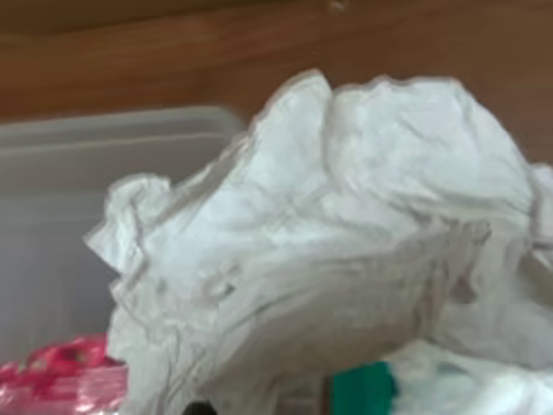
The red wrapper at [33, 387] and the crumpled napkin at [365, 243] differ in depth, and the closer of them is the crumpled napkin.
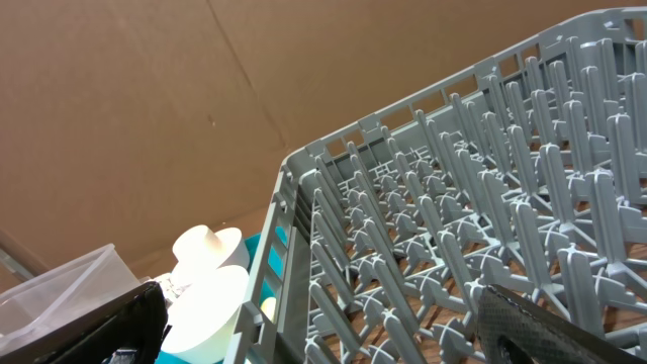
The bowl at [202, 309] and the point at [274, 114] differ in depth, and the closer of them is the bowl at [202, 309].
